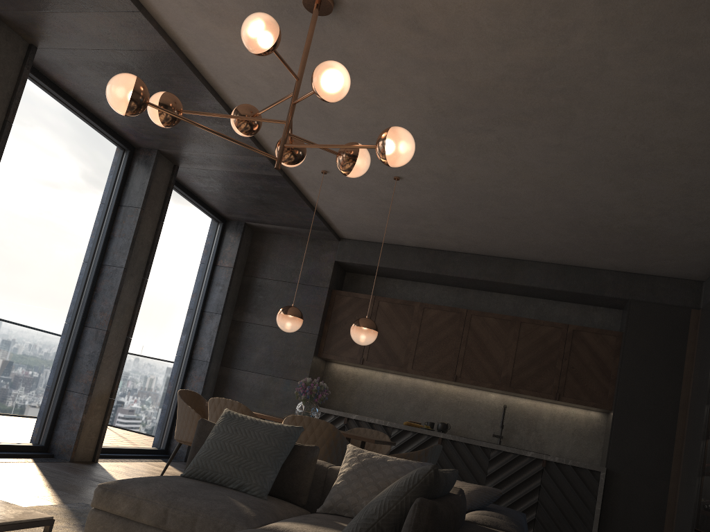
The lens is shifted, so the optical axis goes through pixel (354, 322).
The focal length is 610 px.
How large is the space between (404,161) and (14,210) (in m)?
3.48

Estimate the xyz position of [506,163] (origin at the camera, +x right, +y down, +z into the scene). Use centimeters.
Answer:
(118, -124, 476)

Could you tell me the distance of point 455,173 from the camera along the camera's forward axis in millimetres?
5136

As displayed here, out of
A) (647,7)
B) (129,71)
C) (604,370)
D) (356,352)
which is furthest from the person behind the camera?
(356,352)

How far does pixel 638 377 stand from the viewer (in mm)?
6360

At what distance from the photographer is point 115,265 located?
5.72 m

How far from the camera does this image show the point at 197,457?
133 inches

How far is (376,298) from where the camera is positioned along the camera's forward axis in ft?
24.6

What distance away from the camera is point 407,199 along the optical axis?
5919 millimetres

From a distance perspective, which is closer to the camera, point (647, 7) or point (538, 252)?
point (647, 7)

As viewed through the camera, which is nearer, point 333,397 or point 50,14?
point 50,14

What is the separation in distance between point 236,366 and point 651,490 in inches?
190

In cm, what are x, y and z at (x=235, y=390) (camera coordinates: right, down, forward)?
(-148, 85, 758)

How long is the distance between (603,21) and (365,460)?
8.44ft

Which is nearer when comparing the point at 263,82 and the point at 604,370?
the point at 263,82

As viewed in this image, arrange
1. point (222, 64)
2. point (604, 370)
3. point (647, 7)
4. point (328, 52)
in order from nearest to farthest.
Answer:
1. point (647, 7)
2. point (328, 52)
3. point (222, 64)
4. point (604, 370)

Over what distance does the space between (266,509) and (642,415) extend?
470 centimetres

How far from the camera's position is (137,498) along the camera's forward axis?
2.84 meters

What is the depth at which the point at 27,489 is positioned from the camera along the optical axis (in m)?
3.97

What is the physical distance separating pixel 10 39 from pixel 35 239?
153cm

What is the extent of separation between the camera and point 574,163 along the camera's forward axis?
4.53m

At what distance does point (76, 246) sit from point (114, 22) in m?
2.22

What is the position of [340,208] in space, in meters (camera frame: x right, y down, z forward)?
(-0.15, -1.22, 6.59)
